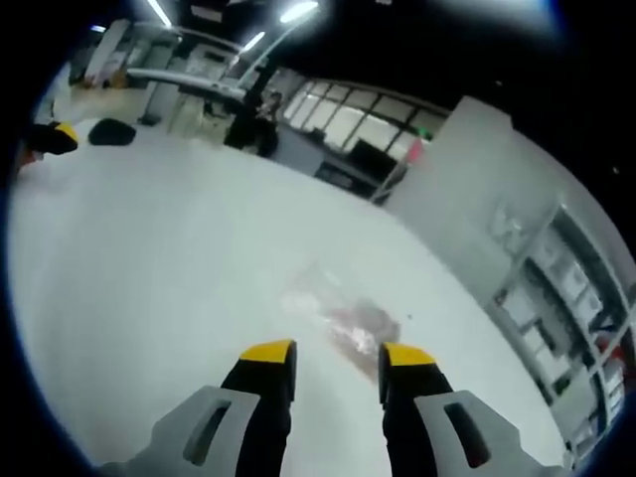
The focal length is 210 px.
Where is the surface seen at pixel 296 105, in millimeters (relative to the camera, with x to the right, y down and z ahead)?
(-973, -3881, 4809)

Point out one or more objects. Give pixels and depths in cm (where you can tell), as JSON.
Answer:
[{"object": "resealable bag", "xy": [338, 320], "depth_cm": 20.4}, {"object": "white counter", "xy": [149, 269]}]

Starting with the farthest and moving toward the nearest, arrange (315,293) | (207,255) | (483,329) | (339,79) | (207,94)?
(339,79)
(483,329)
(207,94)
(315,293)
(207,255)

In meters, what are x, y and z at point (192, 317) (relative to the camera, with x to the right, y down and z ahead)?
(-0.096, 0.049, 0.116)

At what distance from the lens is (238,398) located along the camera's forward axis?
0.052 meters

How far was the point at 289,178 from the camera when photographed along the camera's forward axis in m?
0.491

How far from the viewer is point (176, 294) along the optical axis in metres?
0.119

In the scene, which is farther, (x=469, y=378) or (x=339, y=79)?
(x=339, y=79)

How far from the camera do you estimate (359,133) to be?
3744mm

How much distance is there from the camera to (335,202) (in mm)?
545

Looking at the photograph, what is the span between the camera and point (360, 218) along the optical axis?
562 millimetres

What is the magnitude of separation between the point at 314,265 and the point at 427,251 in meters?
0.686

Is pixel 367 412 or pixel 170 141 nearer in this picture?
pixel 367 412

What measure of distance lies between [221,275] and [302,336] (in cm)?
8.6

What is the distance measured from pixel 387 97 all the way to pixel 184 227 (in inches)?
176.24

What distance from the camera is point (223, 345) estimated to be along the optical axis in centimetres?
11.5

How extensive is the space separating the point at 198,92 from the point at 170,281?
382 mm

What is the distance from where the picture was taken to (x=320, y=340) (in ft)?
0.557
